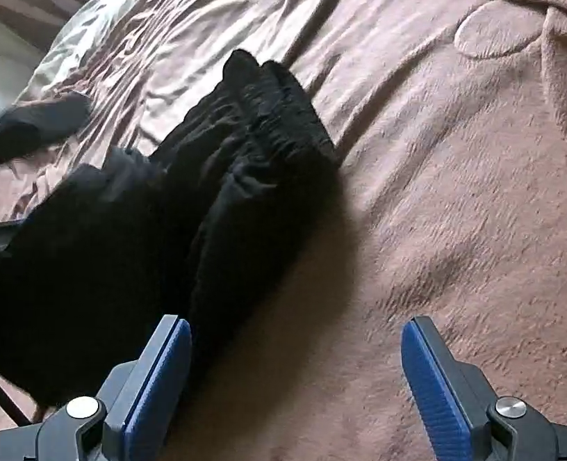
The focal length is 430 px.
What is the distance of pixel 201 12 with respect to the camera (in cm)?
56.1

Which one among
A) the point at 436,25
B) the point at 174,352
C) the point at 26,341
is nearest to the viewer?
the point at 174,352

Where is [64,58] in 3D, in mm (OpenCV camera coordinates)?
(-687, -531, 1184)

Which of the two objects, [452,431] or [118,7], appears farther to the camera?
[118,7]

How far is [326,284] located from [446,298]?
68 mm

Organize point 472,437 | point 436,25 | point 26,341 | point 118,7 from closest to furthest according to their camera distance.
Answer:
point 472,437
point 26,341
point 436,25
point 118,7

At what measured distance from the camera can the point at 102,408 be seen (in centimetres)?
8.0

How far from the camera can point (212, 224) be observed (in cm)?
21.5

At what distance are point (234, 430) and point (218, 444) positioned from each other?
0.041ft

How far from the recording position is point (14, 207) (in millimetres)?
874

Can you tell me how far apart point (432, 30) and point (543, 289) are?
18.7cm

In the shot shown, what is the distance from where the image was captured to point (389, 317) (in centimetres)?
18.6

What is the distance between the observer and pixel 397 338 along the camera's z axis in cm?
17.7

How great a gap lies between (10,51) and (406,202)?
1.952 metres

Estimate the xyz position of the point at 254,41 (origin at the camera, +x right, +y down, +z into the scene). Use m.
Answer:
(-0.031, -0.199, 0.439)

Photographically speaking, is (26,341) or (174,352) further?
(26,341)

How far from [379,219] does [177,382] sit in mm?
144

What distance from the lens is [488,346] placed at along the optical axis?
0.148 meters

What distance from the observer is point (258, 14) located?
18.16 inches

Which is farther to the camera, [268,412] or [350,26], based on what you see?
[350,26]

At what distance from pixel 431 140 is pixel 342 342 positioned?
0.113m

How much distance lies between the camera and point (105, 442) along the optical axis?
0.241 ft

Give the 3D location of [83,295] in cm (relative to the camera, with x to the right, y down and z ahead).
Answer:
(-8.4, 2.7, 17.0)
